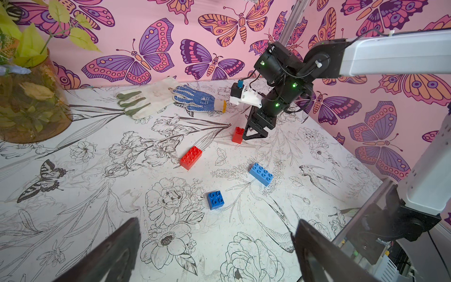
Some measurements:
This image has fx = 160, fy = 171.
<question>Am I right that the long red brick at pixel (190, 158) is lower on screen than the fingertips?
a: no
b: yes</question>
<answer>a</answer>
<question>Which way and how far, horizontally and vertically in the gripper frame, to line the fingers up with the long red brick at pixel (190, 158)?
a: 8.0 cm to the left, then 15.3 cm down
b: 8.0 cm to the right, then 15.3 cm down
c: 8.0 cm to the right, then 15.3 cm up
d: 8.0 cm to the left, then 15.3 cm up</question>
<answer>a</answer>
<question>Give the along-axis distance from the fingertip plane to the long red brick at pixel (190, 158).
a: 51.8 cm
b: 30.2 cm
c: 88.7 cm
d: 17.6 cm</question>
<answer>b</answer>
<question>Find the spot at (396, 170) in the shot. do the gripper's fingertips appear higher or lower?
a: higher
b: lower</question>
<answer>b</answer>
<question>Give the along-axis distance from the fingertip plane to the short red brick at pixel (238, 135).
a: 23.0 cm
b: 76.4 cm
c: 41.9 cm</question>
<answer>c</answer>
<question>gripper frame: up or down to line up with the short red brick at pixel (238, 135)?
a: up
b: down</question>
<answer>b</answer>
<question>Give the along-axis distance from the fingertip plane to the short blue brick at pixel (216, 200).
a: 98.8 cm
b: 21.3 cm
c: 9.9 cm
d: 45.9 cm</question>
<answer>b</answer>
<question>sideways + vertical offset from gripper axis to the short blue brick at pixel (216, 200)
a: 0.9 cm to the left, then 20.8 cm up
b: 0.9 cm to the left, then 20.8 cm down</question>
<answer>b</answer>
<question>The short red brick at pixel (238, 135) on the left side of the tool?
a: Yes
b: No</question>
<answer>b</answer>
